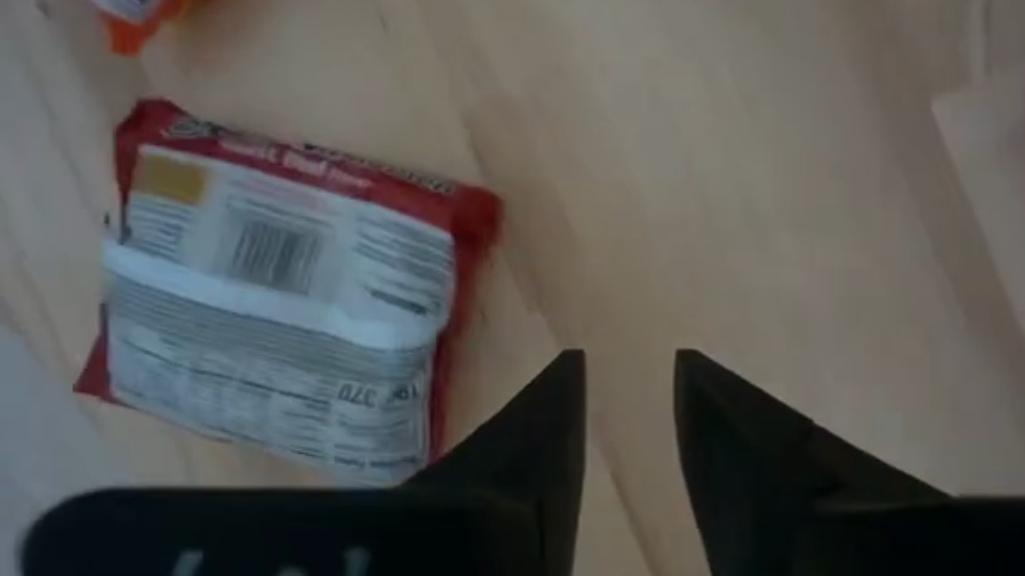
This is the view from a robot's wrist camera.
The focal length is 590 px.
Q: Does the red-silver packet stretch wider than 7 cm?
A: yep
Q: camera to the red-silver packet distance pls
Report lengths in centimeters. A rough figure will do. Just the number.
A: 19
